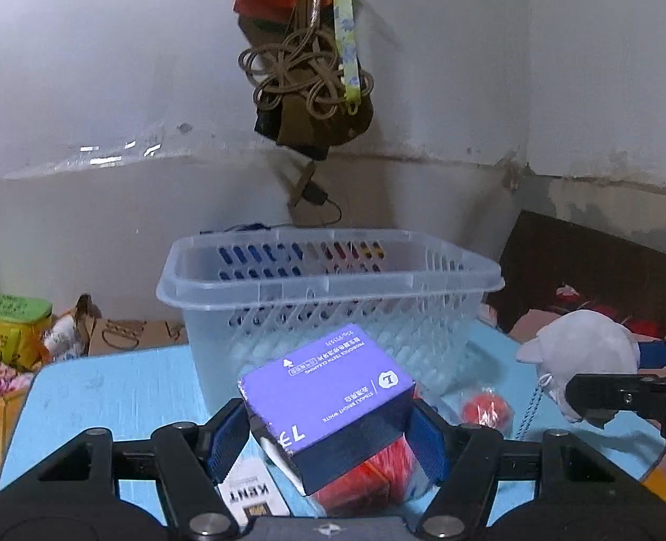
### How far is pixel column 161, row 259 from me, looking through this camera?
Looks like 40.3 inches.

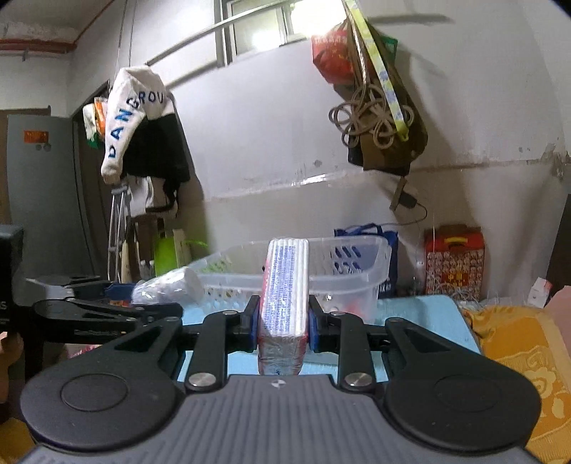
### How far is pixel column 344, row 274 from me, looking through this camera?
Looks like 17.4 inches.

